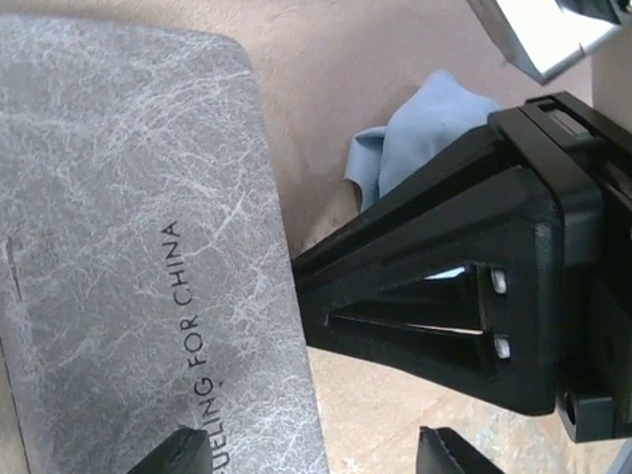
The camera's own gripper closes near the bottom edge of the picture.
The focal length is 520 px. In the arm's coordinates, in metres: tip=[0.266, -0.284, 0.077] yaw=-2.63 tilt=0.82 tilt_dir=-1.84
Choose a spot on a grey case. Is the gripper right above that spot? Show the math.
Grey case: at (121, 177)
Spot straight below the gripper: (235, 430)
Error right in the picture ≈ -0.027 m
Error up in the picture ≈ 0.055 m
Picture right, in the arm's axes = (cos(yaw), sin(yaw)) = (cos(-2.63), sin(-2.63)) = (-0.872, -0.490)
Picture up, in the arm's axes = (-sin(yaw), cos(yaw)) = (0.490, -0.872)
Move = error right * picture right + error up * picture up = -0.027 * (-0.872, -0.490) + 0.055 * (0.490, -0.872) = (0.050, -0.035) m
New position = tip + move = (0.266, -0.284) + (0.050, -0.035) = (0.316, -0.319) m
Length of the move = sqrt(0.050^2 + (-0.035)^2) = 0.061 m
Lined up (within 0.02 m)? 0.061 >= 0.02, so no
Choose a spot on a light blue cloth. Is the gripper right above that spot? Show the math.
Light blue cloth: at (443, 111)
Spot straight below the gripper: (235, 430)
Error right in the picture ≈ 0.097 m
Error up in the picture ≈ 0.105 m
Picture right, in the arm's axes = (cos(yaw), sin(yaw)) = (cos(-2.63), sin(-2.63)) = (-0.872, -0.490)
Picture up, in the arm's axes = (-sin(yaw), cos(yaw)) = (0.490, -0.872)
Move = error right * picture right + error up * picture up = 0.097 * (-0.872, -0.490) + 0.105 * (0.490, -0.872) = (-0.033, -0.139) m
New position = tip + move = (0.266, -0.284) + (-0.033, -0.139) = (0.233, -0.423) m
Length of the move = sqrt((-0.033)^2 + (-0.139)^2) = 0.143 m
Lined up (within 0.02 m)? 0.143 >= 0.02, so no
